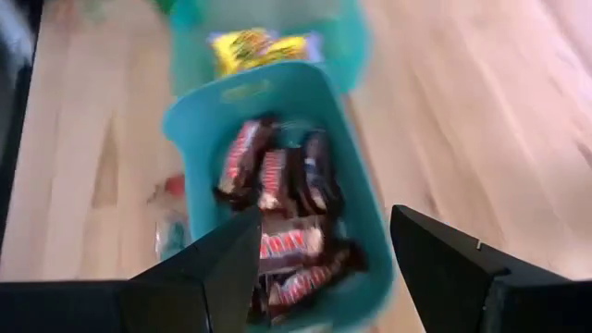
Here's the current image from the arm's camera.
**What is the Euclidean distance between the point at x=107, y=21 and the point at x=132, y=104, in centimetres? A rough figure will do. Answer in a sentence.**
A straight line from the point at x=107, y=21 to the point at x=132, y=104 would be 16 centimetres long.

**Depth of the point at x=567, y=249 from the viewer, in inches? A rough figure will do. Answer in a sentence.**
The depth of the point at x=567, y=249 is 10 inches.

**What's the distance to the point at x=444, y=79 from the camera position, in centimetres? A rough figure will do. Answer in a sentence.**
The camera sees the point at x=444, y=79 at a depth of 31 centimetres.

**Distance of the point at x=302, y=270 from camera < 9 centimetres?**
no

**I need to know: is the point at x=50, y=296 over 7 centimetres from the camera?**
no

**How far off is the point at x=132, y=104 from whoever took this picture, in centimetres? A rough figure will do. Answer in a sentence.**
The range from the camera to the point at x=132, y=104 is 36 centimetres.

